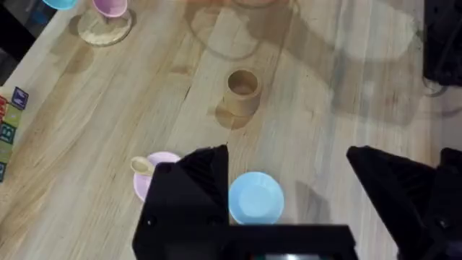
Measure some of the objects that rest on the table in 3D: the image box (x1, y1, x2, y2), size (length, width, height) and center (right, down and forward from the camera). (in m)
- wooden cup: [223, 69, 261, 116], [0.059, 0.052, 0.058], [0.019, -0.055, 0.409] m

